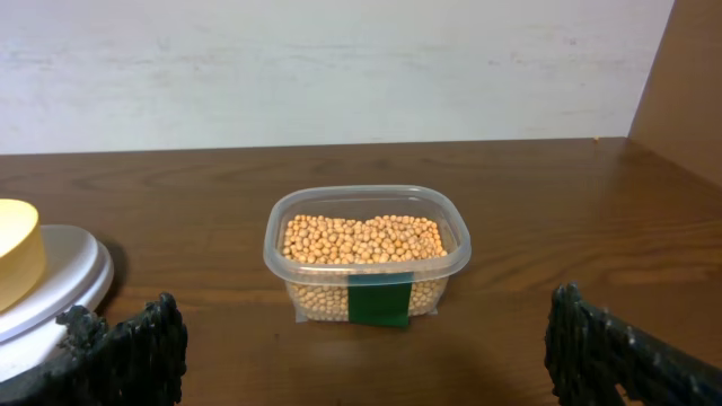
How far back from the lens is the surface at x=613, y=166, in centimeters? 54.1 cm
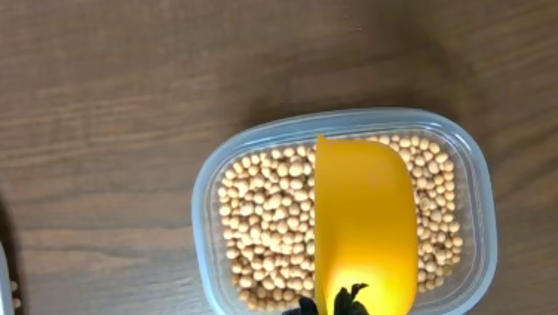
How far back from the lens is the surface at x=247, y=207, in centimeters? 27.5 cm
